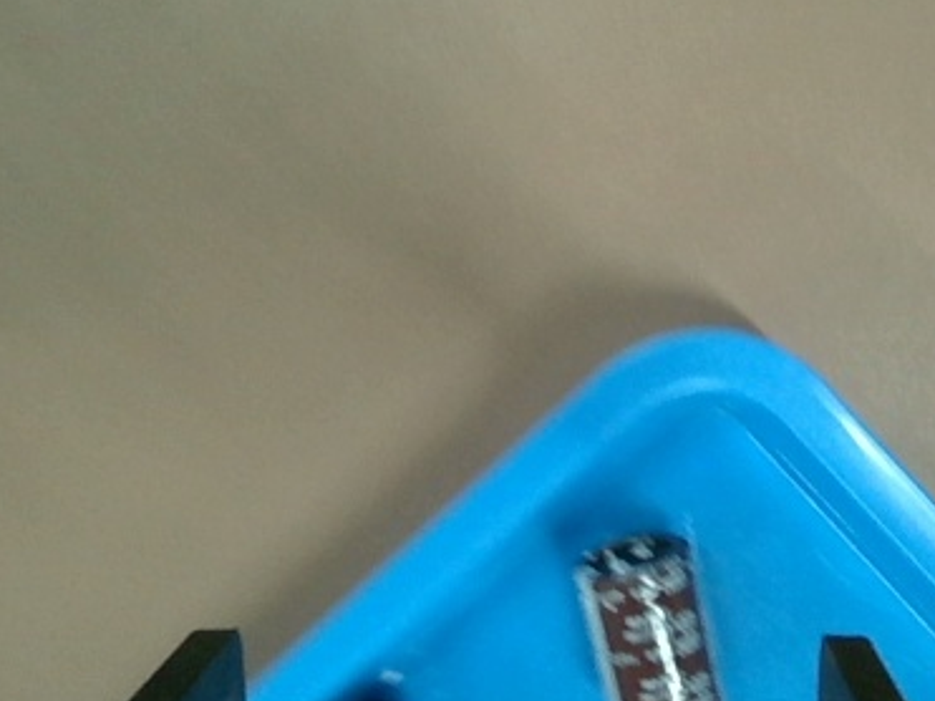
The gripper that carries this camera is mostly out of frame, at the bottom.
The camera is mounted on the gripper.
> Could you tell me how far to the left or right the electrolytic capacitor at pixel column 638, row 583 is from the fingers?
(a) right 2 cm
(b) left 2 cm
a
> i need the depth for the electrolytic capacitor at pixel column 638, row 583
(a) 49 cm
(b) 23 cm
b
